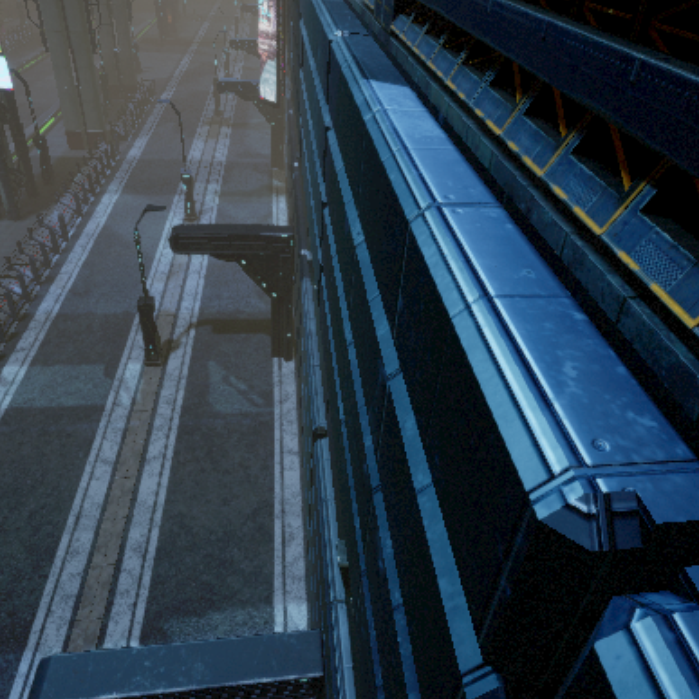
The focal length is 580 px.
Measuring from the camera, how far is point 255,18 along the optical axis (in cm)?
7632

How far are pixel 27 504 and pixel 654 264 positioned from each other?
16.8m

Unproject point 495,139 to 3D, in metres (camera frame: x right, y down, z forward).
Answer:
(0.73, -1.06, 2.79)

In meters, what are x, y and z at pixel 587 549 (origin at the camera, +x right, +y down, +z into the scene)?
(0.54, 0.44, 1.32)

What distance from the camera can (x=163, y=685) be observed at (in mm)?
7553

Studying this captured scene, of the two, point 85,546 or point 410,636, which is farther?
point 85,546

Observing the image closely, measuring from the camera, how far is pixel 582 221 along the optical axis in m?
1.89

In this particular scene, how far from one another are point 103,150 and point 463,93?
1365 inches

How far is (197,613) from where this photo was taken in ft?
43.8

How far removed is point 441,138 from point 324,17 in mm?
4754

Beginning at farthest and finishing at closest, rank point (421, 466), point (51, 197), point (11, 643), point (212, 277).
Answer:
point (51, 197)
point (212, 277)
point (11, 643)
point (421, 466)

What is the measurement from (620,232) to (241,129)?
41.2m

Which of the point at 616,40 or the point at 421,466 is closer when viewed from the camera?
the point at 616,40

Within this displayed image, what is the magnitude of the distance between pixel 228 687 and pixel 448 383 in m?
7.10

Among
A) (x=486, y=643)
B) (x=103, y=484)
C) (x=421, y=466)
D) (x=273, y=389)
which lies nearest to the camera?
(x=486, y=643)

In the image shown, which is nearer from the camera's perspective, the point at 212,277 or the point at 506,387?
the point at 506,387

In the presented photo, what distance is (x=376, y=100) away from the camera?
3844mm

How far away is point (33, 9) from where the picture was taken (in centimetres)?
6957

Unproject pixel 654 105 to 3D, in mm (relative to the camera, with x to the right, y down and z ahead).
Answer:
(850, -682, 1530)

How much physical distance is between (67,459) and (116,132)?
26.1 meters

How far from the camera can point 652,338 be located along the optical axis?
1.58 meters

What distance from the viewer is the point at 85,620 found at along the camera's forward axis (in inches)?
515

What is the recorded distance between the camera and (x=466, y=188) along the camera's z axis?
2703 mm
